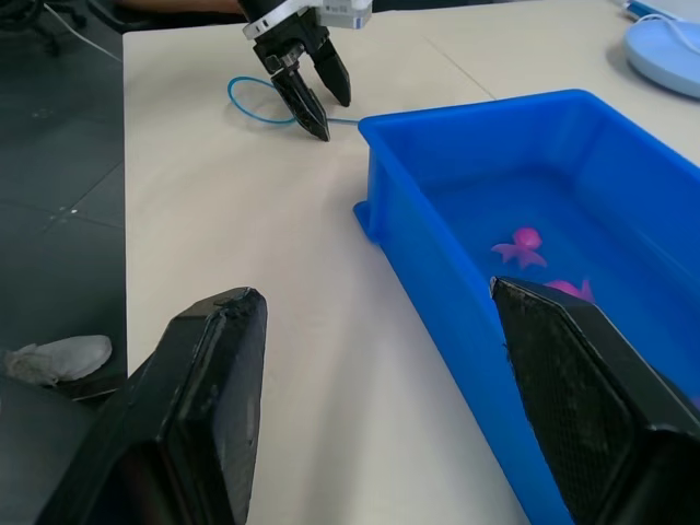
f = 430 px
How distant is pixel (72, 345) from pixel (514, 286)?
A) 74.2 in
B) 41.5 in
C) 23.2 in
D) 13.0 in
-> B
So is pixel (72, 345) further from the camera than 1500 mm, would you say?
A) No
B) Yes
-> A
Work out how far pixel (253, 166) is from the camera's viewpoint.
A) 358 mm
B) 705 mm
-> A
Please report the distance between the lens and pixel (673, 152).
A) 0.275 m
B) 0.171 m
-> A
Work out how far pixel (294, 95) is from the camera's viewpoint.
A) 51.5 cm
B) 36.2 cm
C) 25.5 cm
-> B
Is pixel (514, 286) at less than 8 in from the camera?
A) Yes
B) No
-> A
